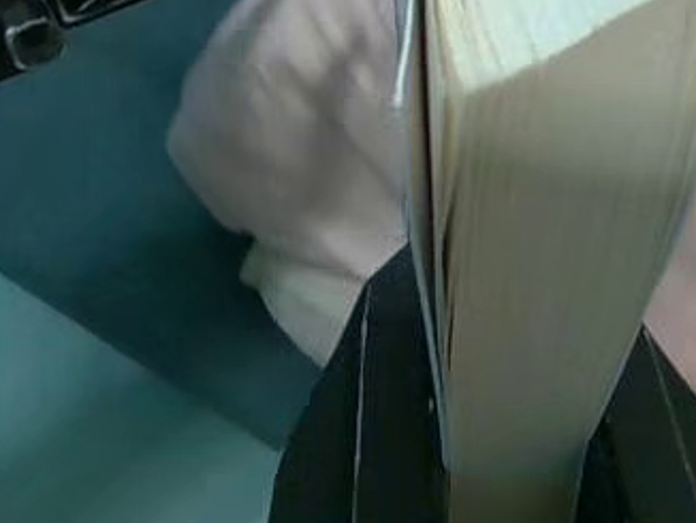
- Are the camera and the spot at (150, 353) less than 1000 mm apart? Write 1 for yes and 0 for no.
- 1
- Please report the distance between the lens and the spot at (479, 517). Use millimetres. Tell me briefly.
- 75 mm, roughly.
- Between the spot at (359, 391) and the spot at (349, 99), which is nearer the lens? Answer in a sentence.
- The spot at (359, 391) is in front.
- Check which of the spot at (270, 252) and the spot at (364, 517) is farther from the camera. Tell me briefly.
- The spot at (270, 252).
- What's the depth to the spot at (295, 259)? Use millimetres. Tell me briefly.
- Depth: 456 mm.
